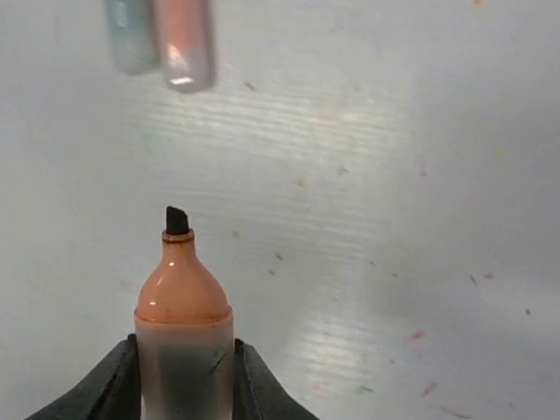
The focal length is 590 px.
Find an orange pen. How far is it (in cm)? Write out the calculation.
Position in the image: (187, 58)
Edge pixels: (155, 13), (205, 8)
Size in pixels = √((205 − 155)² + (13 − 8)²) = 50 px
Physical size ≈ 2.7 cm
Depth = focal length × physical size / size in pixels = 590 × 2.7 / 50 = 31.9 cm
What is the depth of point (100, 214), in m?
0.343
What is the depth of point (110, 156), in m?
0.335
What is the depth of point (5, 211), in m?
0.373
